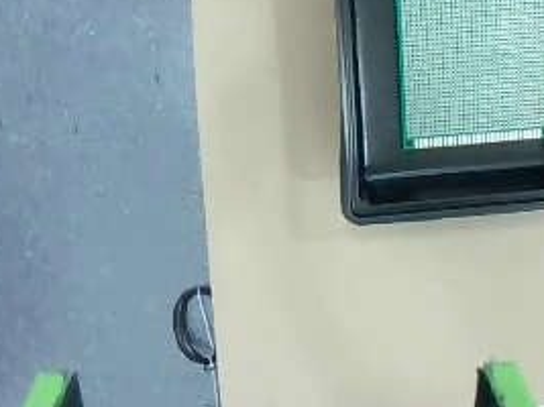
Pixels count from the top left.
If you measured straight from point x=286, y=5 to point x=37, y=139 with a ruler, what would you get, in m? approx 1.057 m
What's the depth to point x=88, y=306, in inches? Its depth is about 57.6 in.
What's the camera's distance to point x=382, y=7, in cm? Roughly 34.3 cm.
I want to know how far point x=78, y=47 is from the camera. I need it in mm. It's roughly 1234 mm from the lens.
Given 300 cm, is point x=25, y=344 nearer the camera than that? Yes
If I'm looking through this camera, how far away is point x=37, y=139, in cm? Roughly 130.8 cm from the viewpoint.
